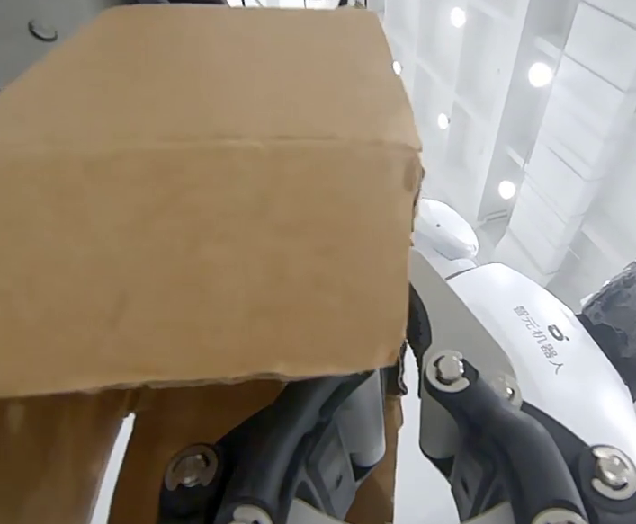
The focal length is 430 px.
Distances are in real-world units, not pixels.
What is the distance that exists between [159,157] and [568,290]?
5293mm

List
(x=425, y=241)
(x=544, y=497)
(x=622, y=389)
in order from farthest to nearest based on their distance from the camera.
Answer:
(x=425, y=241) > (x=622, y=389) > (x=544, y=497)

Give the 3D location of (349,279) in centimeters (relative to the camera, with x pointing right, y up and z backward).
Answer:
(0.4, -0.2, -6.1)

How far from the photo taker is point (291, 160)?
65 mm

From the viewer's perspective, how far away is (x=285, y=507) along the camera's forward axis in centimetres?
6.5

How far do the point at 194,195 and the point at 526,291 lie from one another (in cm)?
43.8

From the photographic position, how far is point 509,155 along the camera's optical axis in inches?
194.28

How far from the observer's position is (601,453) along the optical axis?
0.067 meters

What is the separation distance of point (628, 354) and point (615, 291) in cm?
8.2

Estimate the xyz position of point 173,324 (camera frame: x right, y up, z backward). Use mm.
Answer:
(-19, -8, -61)

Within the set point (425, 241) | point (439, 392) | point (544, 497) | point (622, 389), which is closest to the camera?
point (544, 497)

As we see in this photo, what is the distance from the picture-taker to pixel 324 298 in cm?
6.0

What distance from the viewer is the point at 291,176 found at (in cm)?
6.4

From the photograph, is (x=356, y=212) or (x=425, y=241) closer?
(x=356, y=212)

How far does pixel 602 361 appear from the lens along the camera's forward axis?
396 mm

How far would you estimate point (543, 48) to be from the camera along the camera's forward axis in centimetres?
415.8

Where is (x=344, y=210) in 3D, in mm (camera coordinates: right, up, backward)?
(4, 7, -63)

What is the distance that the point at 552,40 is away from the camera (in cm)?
415.4

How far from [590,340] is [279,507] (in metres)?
0.453

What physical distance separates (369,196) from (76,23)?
0.433 ft

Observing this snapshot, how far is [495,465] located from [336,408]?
0.030 meters

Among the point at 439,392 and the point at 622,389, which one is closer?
the point at 439,392

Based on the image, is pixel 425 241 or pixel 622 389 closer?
pixel 622 389
